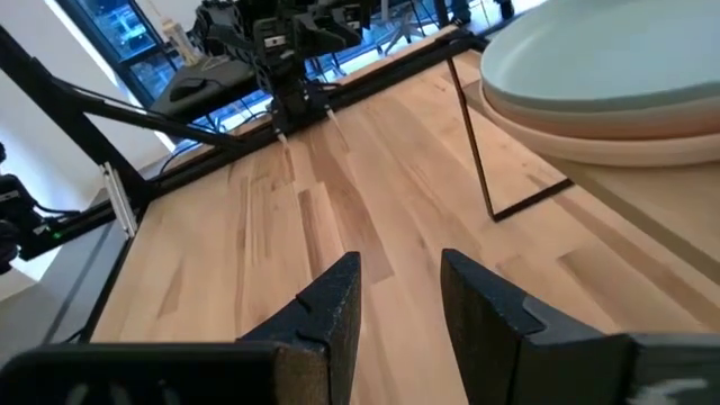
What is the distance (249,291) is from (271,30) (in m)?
0.341

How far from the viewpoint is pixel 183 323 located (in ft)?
1.430

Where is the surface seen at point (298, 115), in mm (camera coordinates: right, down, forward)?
(-134, -175, 723)

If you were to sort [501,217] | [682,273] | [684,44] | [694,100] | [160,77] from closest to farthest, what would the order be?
[694,100] → [684,44] → [682,273] → [501,217] → [160,77]

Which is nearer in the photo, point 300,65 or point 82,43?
point 300,65

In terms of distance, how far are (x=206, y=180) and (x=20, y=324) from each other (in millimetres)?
2616

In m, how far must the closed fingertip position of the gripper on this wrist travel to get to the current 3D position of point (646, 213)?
0.122

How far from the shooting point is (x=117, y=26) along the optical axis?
3.080 meters

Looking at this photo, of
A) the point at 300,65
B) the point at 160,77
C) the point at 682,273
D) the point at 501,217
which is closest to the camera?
the point at 682,273

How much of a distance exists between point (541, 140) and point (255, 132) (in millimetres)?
676

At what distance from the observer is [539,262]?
326mm

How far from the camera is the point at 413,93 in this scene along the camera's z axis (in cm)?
67.4

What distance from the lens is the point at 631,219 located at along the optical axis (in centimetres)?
16.8

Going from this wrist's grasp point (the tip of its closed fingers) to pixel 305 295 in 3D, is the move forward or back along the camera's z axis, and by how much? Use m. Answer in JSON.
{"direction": "back", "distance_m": 0.034}

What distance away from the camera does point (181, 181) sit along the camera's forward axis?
2.447 feet

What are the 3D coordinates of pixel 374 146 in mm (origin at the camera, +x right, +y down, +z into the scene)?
(13, -90, 582)

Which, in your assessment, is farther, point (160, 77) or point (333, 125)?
point (160, 77)

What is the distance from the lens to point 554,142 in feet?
0.608

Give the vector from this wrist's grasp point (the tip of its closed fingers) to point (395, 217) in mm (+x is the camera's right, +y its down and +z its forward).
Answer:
(25, -1, 330)

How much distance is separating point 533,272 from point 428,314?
100 mm

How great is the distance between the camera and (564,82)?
0.248 m

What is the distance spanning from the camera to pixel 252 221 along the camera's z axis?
55.1 cm

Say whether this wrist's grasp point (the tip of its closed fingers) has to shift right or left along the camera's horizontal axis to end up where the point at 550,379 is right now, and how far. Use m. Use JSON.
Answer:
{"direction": "right", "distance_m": 0.017}

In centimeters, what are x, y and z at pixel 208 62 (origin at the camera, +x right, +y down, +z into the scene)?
(-55.2, -49.4, 126.8)

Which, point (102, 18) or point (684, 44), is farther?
point (102, 18)

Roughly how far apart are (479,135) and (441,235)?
7.28 inches

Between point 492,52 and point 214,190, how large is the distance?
569mm
